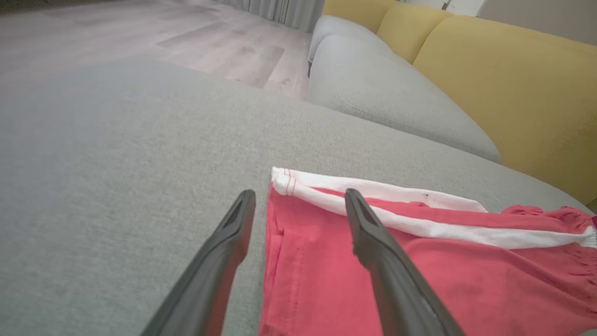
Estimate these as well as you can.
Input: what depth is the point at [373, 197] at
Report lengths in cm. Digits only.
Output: 24
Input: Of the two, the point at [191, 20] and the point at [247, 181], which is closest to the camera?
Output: point at [247, 181]
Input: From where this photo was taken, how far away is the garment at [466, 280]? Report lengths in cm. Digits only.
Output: 18
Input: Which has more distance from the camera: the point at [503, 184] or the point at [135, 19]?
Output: point at [135, 19]
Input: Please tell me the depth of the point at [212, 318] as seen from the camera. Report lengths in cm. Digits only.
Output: 6
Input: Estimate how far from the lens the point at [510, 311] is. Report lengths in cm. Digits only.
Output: 17
